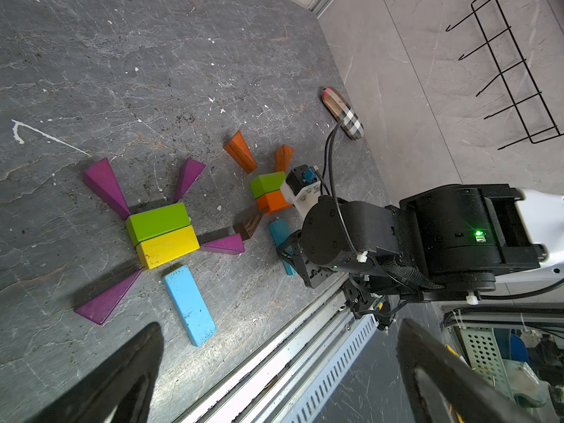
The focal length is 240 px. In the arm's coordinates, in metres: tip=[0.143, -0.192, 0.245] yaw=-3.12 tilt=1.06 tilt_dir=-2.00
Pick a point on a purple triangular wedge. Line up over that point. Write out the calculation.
Purple triangular wedge: at (109, 297)
Going straight down, the gripper lands at: (149, 326)
Error right in the picture ≈ -0.046 m
Error up in the picture ≈ 0.024 m
Picture right, in the arm's axes = (cos(yaw), sin(yaw)) = (cos(-3.12), sin(-3.12)) = (-1.000, -0.022)
Picture up, in the arm's axes = (-sin(yaw), cos(yaw)) = (0.022, -1.000)
Move = error right × picture right + error up × picture up = -0.046 × (-1.000, -0.022) + 0.024 × (0.022, -1.000) = (0.047, -0.023) m
Target = tip + move = (0.143, -0.192) + (0.047, -0.023) = (0.190, -0.215) m
Distance to move = √(0.047² + (-0.023)²) = 0.052 m
Lined up already (within 0.02 m)? 0.052 ≥ 0.02, so no
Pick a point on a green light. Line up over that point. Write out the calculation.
Green light: at (478, 233)
Going straight down, the gripper lands at: (149, 326)
Error right in the picture ≈ 0.159 m
Error up in the picture ≈ 0.061 m
Picture right, in the arm's axes = (cos(yaw), sin(yaw)) = (cos(-3.12), sin(-3.12)) = (-1.000, -0.022)
Picture up, in the arm's axes = (-sin(yaw), cos(yaw)) = (0.022, -1.000)
Move = error right × picture right + error up × picture up = 0.159 × (-1.000, -0.022) + 0.061 × (0.022, -1.000) = (-0.158, -0.064) m
Target = tip + move = (0.143, -0.192) + (-0.158, -0.064) = (-0.015, -0.256) m
Distance to move = √((-0.158)² + (-0.064)²) = 0.170 m
Lined up already (within 0.02 m)? 0.170 ≥ 0.02, so no
